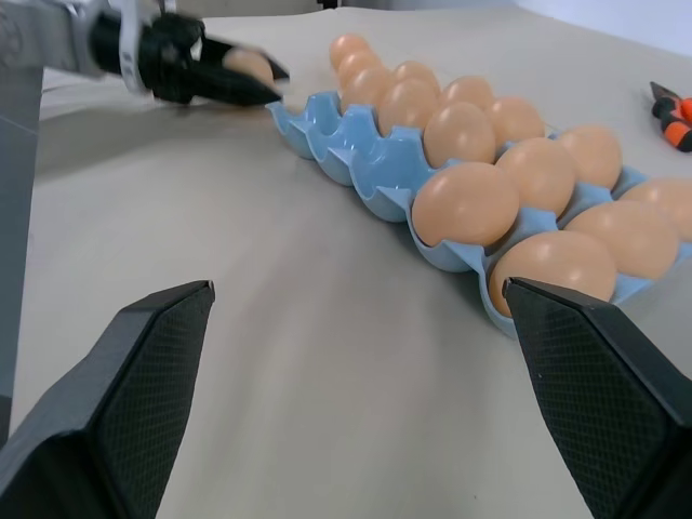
(1) Estimate how far the spot at (663, 484) lies from the spot at (349, 388) in the physical scene. Roughly is fine.
Solution: 12 centimetres
(2) So how far is the spot at (615, 186) from the spot at (454, 413)? Roughly is fine.
Solution: 17 centimetres
(3) Which one's nearer, the spot at (629, 216) or the spot at (615, 186)?
Solution: the spot at (629, 216)
(4) If I'm looking through this camera, how far away is the spot at (433, 382)? Roughly is fine.
Solution: 17 centimetres
(5) Depth estimate for the spot at (663, 484), please. Roughly is fine.
Solution: 6 centimetres
